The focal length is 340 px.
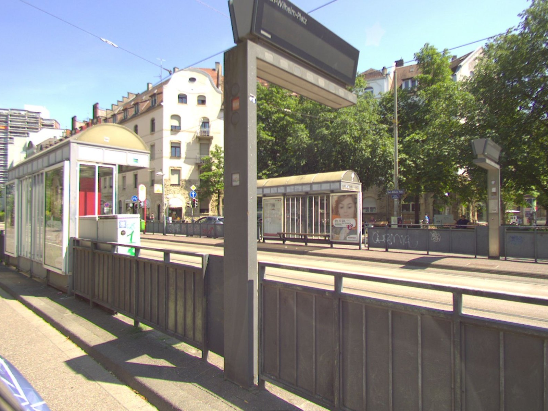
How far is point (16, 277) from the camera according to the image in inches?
304

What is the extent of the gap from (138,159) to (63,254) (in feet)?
6.77

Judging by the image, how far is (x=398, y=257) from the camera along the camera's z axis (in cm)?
1015

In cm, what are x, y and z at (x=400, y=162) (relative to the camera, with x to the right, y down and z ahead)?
(919, -305, 2452)

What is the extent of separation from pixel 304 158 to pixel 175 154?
2444cm

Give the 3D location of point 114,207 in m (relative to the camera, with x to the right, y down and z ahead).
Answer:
(-2.91, 0.04, 6.30)

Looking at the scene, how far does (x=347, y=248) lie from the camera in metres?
13.1

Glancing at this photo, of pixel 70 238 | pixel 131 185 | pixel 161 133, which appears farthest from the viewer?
pixel 131 185

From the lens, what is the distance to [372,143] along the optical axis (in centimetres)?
2311

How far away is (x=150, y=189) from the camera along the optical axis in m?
45.7

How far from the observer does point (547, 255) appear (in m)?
8.93

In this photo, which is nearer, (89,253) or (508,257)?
(89,253)

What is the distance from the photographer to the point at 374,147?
2175cm

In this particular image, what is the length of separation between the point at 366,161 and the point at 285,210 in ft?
29.1

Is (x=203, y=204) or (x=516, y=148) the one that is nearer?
(x=516, y=148)

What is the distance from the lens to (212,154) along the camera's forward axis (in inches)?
1607

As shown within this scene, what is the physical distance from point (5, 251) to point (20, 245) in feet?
4.81

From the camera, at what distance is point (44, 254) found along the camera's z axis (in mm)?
7403

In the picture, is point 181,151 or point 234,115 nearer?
point 234,115

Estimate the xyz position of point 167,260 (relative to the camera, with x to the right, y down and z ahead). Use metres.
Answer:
(-3.46, 1.74, 11.23)

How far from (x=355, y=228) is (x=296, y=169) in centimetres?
1384

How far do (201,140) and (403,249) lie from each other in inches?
1475

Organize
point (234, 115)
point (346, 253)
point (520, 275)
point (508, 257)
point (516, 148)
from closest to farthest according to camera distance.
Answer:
point (234, 115)
point (520, 275)
point (508, 257)
point (346, 253)
point (516, 148)
